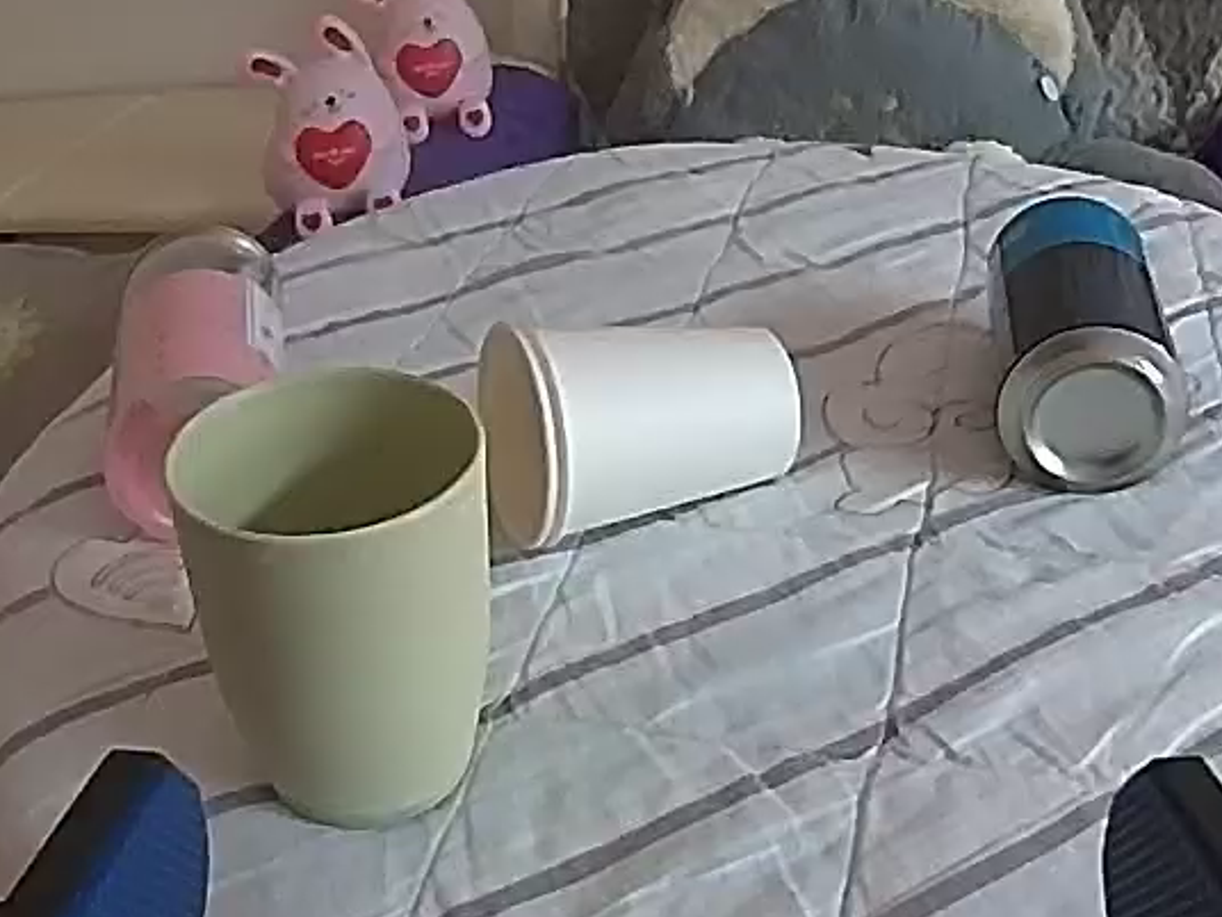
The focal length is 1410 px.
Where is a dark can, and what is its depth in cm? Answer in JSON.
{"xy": [1088, 345], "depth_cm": 43.6}
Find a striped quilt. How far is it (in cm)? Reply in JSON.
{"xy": [906, 721], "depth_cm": 37.2}
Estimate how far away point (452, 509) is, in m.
0.317
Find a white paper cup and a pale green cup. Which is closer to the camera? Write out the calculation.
White paper cup: at (644, 429), depth ≈ 43.6 cm
Pale green cup: at (340, 596), depth ≈ 30.9 cm
Depths: 30.9 < 43.6
Answer: pale green cup
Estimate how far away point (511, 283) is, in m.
0.627
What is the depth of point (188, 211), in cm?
141.9
